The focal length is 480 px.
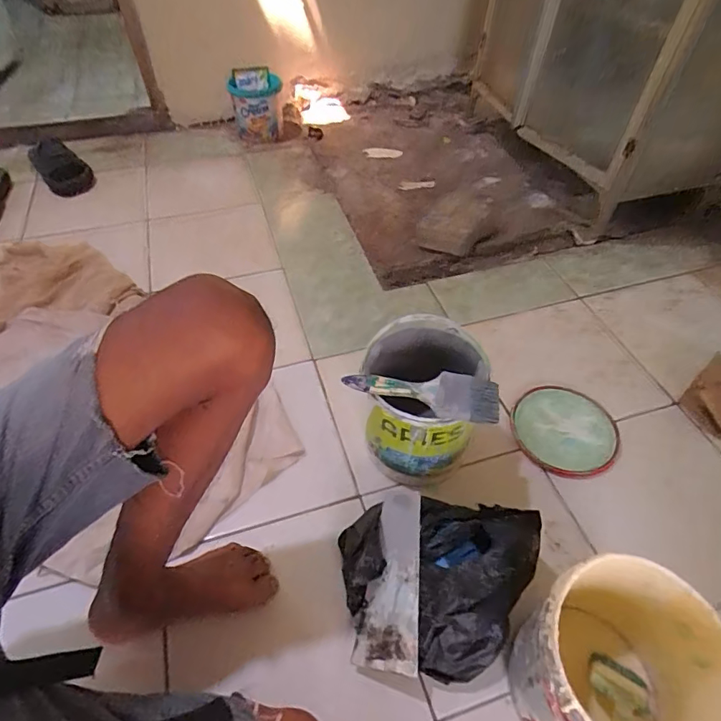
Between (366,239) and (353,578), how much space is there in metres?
0.928

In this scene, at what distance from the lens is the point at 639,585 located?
0.520 meters

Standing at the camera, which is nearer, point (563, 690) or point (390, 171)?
point (563, 690)

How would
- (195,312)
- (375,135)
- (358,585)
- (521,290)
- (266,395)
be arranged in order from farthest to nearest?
(375,135) → (521,290) → (266,395) → (358,585) → (195,312)

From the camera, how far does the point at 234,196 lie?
155.3cm

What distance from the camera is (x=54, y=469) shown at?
1.383 ft

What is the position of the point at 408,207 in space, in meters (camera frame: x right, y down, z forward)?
(0.139, -0.445, 1.410)

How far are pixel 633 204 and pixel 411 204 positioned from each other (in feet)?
1.908

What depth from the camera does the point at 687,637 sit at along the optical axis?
0.502 meters

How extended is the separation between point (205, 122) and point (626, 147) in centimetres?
144.4

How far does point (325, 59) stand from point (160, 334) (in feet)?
6.526

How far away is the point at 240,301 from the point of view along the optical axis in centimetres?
44.6

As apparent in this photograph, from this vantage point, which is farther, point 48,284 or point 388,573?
point 48,284

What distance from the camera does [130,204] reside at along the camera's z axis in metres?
1.481

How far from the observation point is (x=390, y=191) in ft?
5.158

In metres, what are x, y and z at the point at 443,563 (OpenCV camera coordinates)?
(0.103, 0.252, 0.602)

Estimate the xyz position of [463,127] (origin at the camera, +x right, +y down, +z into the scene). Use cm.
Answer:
(38.4, -87.2, 181.1)

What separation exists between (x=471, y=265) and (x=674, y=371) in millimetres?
492

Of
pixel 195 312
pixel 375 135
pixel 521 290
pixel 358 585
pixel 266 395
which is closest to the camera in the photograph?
pixel 195 312

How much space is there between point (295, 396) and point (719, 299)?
95.6cm

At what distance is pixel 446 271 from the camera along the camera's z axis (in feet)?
3.832

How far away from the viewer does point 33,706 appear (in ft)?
1.326

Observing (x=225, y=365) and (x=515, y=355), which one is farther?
(x=515, y=355)
